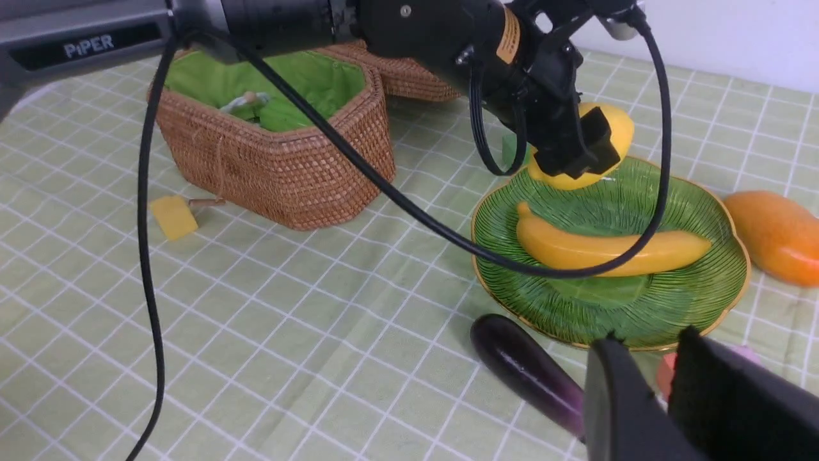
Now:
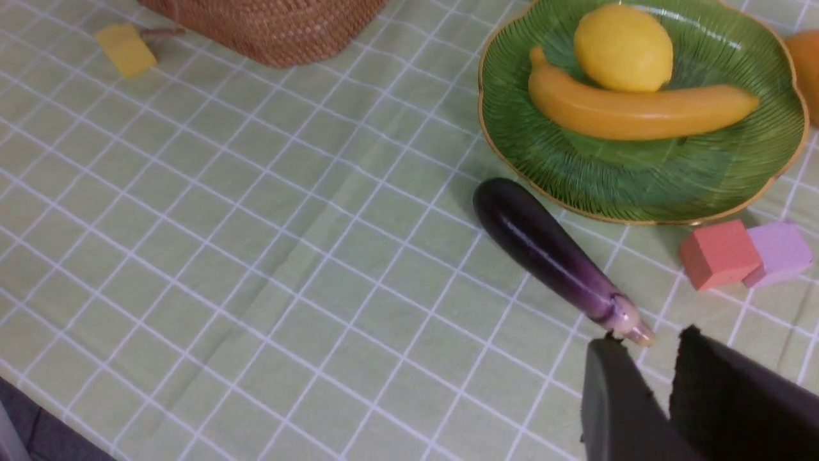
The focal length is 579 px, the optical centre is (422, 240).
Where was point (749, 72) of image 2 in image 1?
[699, 225]
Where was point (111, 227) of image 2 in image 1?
[145, 369]
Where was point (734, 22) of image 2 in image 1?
[679, 187]
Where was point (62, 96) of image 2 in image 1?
[112, 257]
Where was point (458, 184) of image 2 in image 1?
[457, 323]
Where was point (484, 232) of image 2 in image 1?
[481, 365]
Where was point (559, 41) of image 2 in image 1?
[537, 205]
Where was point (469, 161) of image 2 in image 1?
[466, 303]
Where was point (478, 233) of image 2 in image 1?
[476, 366]
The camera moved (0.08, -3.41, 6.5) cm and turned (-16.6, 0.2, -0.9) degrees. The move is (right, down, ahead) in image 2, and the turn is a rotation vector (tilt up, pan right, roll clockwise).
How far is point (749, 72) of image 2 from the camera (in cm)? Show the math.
Same point in image 1: (699, 225)
Lens distortion: small
Without the rotation = (699, 225) rotated by (16.6, -0.2, 0.9) degrees = (712, 56)
Disparity in x = 712 − 749 = -37 px
Pixels from centre = 712 − 422 = 290 px
Depth = (focal length × move right − pixels from centre × move ahead) / disparity = (579 × 0.08 − 290 × 6.5) / (-37) = (46.32 − 1885) / (-37) = -1838.68 / (-37) = 49.7 cm
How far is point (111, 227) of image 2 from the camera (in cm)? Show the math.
Same point in image 1: (145, 369)
Lens distortion: small
Without the rotation = (145, 369) rotated by (16.6, -0.2, 0.9) degrees = (148, 195)
Disparity in x = 148 − 111 = 37 px
Pixels from centre = 148 − 422 = -274 px
Depth = (focal length × move right − pixels from centre × move ahead) / disparity = (579 × 0.08 − (-274) × 6.5) / 37 = (46.32 − (-1781)) / 37 = 1827.32 / 37 = 49.4 cm
